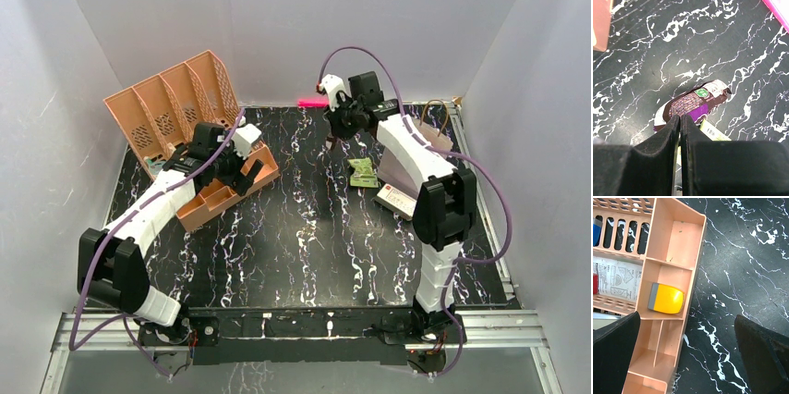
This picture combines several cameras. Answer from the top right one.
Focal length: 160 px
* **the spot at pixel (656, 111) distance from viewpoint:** 307 mm
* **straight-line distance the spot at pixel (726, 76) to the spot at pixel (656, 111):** 155 mm
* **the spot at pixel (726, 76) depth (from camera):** 321 mm
